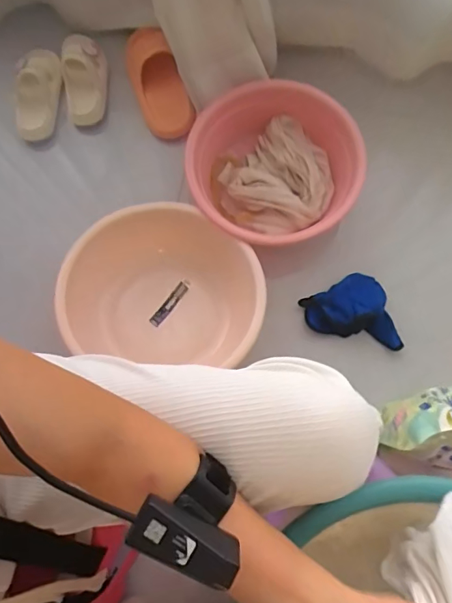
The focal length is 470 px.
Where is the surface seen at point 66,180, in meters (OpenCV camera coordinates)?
(-0.518, -0.391, 1.512)

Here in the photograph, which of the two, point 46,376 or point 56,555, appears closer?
point 46,376

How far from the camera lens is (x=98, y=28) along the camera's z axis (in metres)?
0.966

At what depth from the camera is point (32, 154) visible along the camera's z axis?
55.52 inches

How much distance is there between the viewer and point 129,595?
74.9cm

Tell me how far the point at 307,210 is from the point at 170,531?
641mm

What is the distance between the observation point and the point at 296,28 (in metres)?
0.829

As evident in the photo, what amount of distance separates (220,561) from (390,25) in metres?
0.910

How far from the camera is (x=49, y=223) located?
1.728 metres

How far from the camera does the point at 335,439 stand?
1.156 ft

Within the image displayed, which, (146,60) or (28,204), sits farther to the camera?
(28,204)

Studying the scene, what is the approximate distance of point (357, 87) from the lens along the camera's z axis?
0.976 m

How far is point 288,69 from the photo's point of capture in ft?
3.070

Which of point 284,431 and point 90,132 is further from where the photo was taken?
point 90,132

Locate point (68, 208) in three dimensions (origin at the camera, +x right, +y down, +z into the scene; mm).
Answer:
(-556, -329, 1643)

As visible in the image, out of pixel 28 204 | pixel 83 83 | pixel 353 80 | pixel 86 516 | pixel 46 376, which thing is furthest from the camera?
pixel 28 204

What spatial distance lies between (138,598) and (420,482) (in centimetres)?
54.2

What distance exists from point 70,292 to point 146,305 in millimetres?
136

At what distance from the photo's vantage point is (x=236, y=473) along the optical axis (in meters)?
0.364

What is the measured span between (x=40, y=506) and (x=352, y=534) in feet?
1.087

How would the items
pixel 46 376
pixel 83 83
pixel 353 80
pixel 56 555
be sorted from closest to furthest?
pixel 46 376
pixel 56 555
pixel 83 83
pixel 353 80

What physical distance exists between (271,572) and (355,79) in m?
0.928

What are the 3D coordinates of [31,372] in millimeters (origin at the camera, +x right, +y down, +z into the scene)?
(-119, 43, 286)
